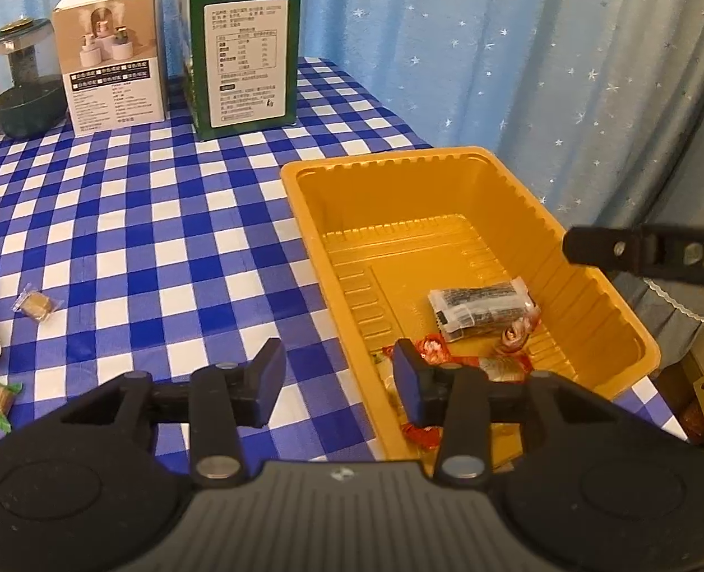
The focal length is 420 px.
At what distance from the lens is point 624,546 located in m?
0.040

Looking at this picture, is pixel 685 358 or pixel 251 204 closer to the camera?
pixel 251 204

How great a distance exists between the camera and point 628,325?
25.8 centimetres

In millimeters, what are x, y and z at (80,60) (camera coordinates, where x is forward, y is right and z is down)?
(377, -336, -270)

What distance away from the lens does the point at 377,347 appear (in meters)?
0.305

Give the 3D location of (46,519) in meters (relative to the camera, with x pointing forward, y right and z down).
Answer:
(0.041, -0.043, 0.036)

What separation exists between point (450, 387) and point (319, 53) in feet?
2.620

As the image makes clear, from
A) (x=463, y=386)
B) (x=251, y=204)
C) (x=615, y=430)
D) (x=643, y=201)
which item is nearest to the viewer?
(x=615, y=430)

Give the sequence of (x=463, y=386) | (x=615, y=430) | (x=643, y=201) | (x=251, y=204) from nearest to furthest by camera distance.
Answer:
1. (x=615, y=430)
2. (x=463, y=386)
3. (x=251, y=204)
4. (x=643, y=201)

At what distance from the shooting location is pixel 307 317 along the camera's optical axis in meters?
0.316

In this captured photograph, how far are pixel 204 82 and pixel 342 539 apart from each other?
46.7cm

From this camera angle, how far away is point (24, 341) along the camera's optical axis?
0.842 feet

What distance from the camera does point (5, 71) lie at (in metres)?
0.373

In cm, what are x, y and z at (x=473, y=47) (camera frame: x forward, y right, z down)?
(74.1, 25.8, -48.8)

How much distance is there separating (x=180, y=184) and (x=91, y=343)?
0.645ft

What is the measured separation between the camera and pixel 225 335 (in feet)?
0.972

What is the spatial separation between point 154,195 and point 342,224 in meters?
0.193

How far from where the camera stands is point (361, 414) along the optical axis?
10.63 inches

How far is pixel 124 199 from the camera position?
1.219 feet

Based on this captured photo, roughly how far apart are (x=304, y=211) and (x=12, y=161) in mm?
439

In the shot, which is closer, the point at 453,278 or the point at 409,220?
the point at 453,278

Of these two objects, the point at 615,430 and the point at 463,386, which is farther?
the point at 463,386

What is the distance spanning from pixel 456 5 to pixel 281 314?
71.6 cm
